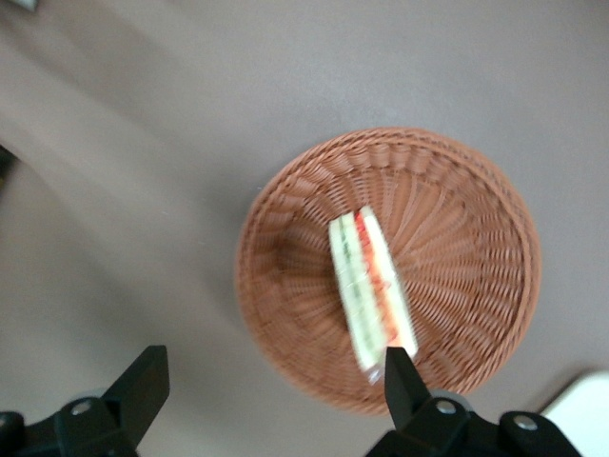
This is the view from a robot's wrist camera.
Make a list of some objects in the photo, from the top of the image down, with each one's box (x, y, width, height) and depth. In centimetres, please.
brown wicker basket: [236, 128, 304, 286], 38.6 cm
white plastic object: [541, 371, 68, 86], 42.8 cm

